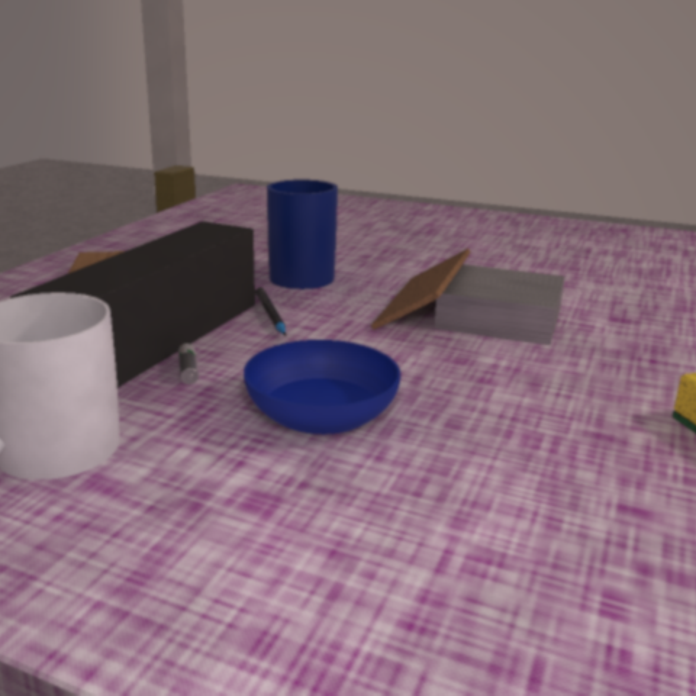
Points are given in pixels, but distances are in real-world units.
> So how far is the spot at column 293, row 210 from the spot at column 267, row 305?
about 107 mm
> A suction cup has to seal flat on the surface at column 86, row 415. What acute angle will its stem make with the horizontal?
about 2 deg
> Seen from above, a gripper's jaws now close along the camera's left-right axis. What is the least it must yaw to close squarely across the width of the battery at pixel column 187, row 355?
about 14 deg
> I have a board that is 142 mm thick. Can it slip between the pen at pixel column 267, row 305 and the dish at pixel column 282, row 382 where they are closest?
no
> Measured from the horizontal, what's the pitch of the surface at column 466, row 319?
about 90 deg
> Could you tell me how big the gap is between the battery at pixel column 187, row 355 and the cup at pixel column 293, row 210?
about 195 mm
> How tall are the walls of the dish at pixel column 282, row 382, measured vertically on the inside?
about 27 mm
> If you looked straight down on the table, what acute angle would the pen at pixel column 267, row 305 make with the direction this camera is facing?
about 18 deg
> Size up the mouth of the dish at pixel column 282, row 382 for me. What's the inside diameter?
about 110 mm
